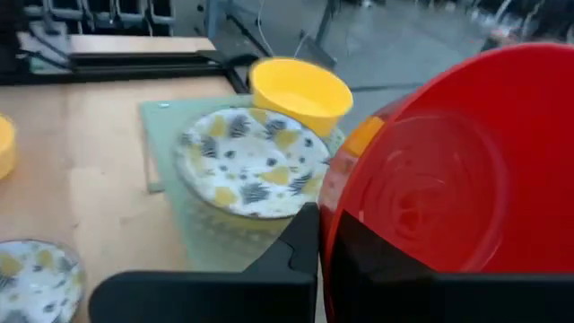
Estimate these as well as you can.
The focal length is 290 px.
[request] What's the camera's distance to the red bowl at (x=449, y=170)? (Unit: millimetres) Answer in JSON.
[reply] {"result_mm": 141}
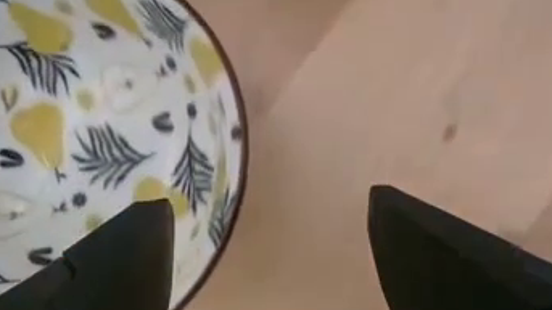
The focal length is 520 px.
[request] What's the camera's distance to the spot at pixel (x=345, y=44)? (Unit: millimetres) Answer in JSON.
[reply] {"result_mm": 188}
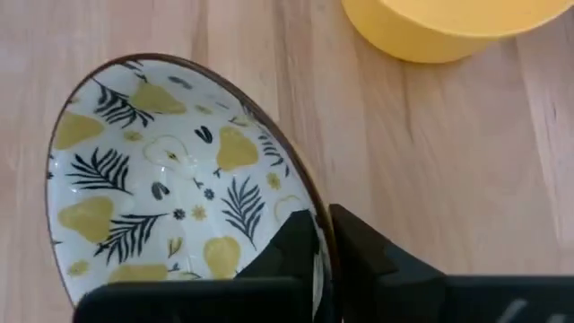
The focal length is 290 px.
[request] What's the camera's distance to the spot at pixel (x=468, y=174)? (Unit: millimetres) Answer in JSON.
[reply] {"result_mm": 150}
